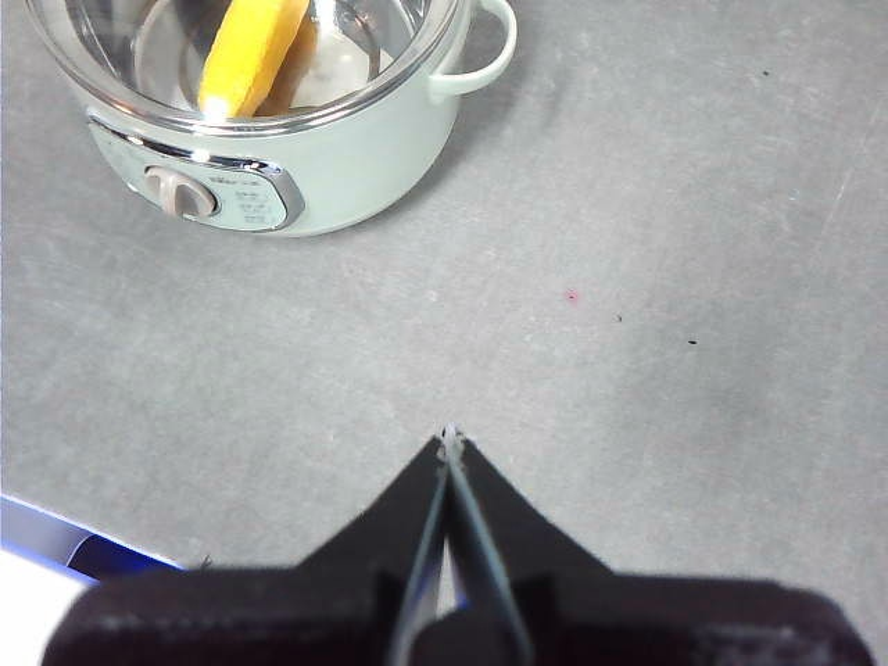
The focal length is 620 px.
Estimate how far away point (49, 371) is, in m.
0.407
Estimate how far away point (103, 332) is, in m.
0.417
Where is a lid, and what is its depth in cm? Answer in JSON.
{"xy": [136, 52], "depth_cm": 41.0}
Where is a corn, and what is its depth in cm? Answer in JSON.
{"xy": [257, 31], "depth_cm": 37.1}
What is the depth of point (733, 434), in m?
0.425
